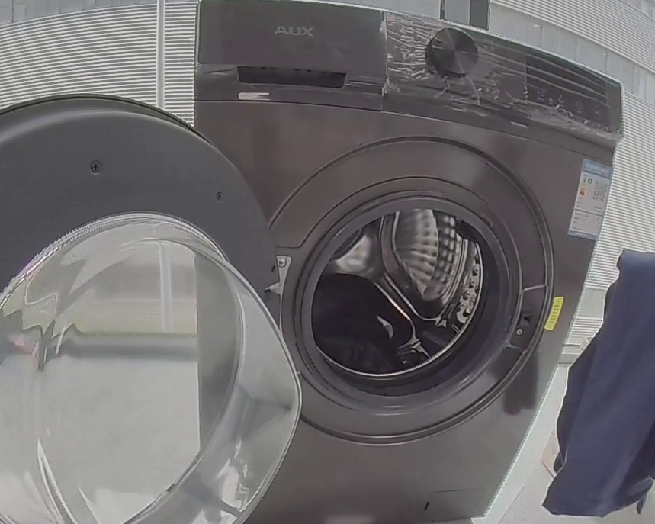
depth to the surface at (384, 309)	82.5cm.
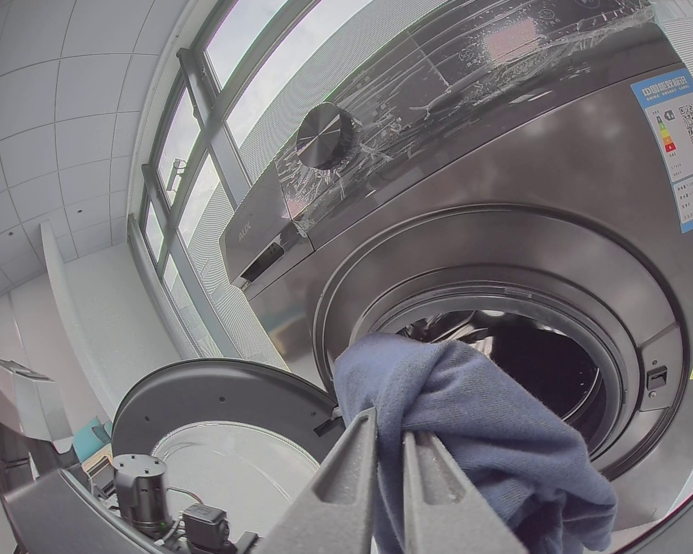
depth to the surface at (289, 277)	30.6cm.
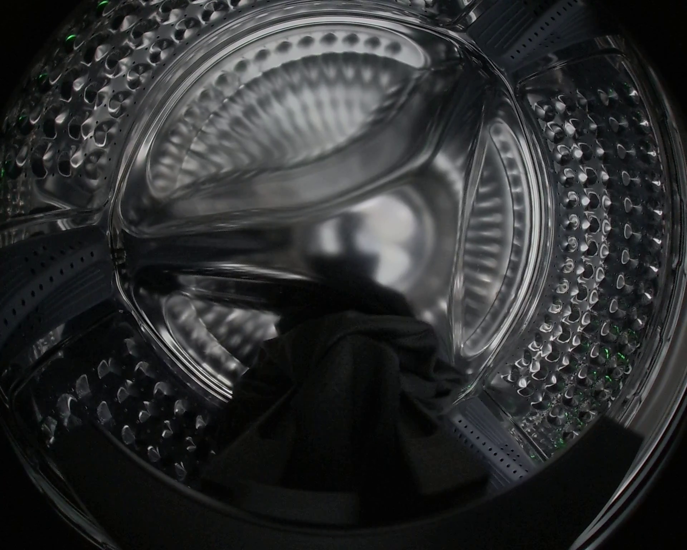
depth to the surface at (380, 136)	11.3cm.
